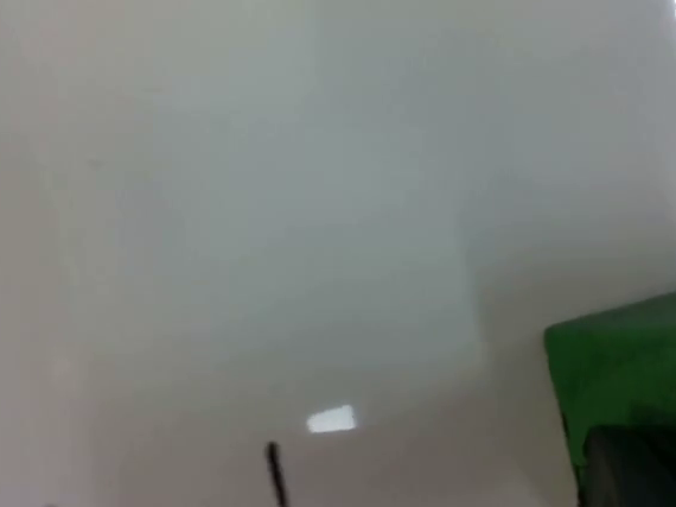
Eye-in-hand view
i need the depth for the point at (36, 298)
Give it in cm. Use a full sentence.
In this image, the depth of the point at (36, 298) is roughly 12.2 cm.

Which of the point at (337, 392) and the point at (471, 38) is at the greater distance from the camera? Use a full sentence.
Of the point at (337, 392) and the point at (471, 38), the one with the larger depth is the point at (471, 38).

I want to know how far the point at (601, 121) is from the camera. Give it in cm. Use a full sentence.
Measured from the camera, the point at (601, 121) is 16.6 cm away.

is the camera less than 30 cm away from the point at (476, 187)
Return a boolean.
True

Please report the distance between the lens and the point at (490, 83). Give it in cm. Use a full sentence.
The range from the camera to the point at (490, 83) is 15.8 cm.

